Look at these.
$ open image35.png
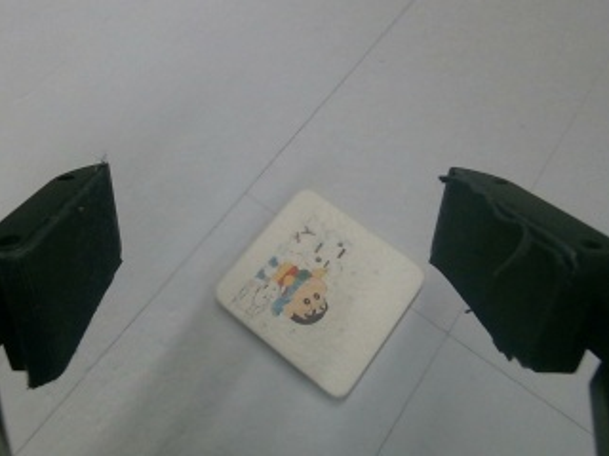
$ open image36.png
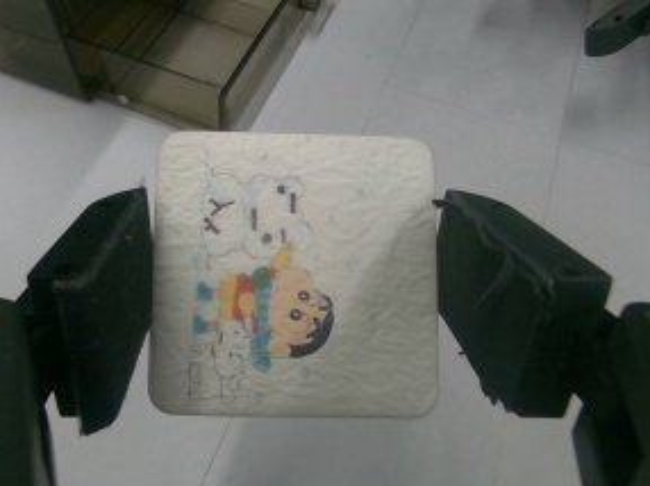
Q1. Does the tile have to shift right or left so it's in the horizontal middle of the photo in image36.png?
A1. left

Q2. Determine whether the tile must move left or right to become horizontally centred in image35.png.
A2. left

